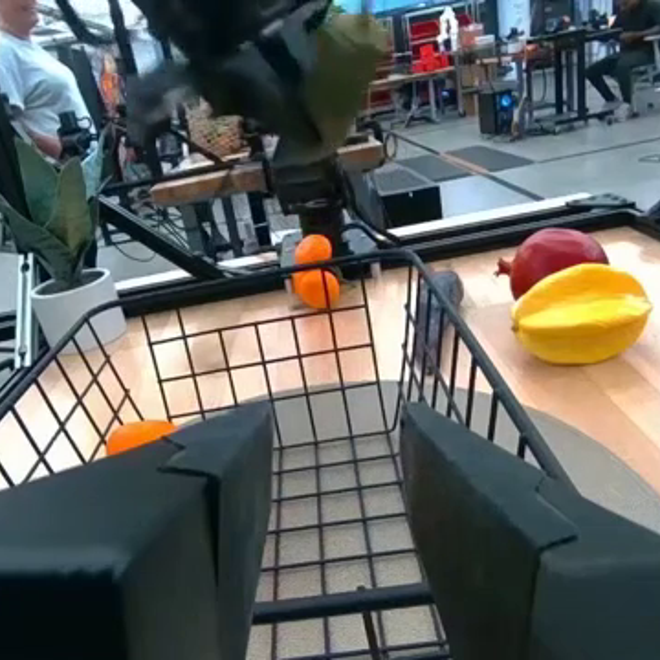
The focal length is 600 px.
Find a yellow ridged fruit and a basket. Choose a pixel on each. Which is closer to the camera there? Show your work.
Yellow ridged fruit: at (583, 312), depth ≈ 43.4 cm
Basket: at (374, 607), depth ≈ 15.7 cm
Compare the depths: 15.7 < 43.4
Closer: basket
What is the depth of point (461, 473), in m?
0.07
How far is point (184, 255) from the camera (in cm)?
76.8
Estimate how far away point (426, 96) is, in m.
3.98
